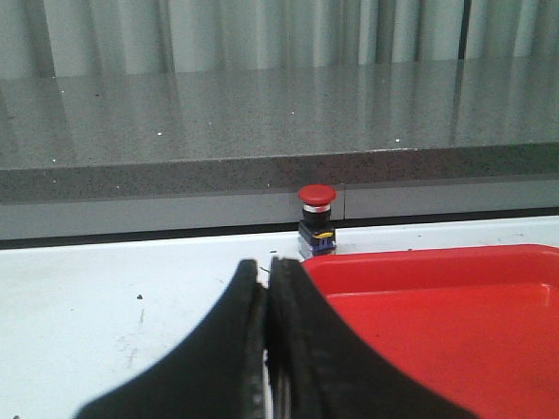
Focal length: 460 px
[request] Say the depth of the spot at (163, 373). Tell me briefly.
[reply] It's about 70 millimetres away.
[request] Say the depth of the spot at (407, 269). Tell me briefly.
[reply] It's about 433 millimetres away.
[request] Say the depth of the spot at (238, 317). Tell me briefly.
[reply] It's about 90 millimetres away.
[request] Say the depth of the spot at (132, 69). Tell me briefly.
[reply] It's about 1093 millimetres away.
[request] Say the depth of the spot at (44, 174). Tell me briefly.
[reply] It's about 508 millimetres away.
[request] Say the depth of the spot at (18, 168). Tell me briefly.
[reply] It's about 506 millimetres away.
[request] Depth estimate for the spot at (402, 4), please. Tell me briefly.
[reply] About 1070 millimetres from the camera.
